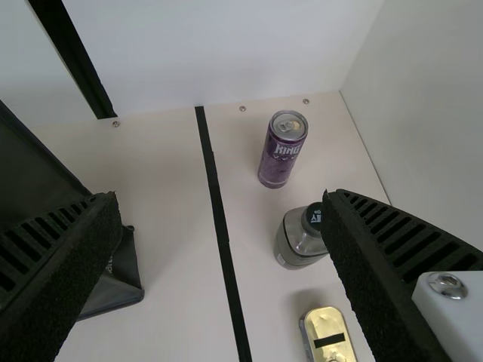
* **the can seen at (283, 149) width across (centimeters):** 5.3
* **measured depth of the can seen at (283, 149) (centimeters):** 42.3
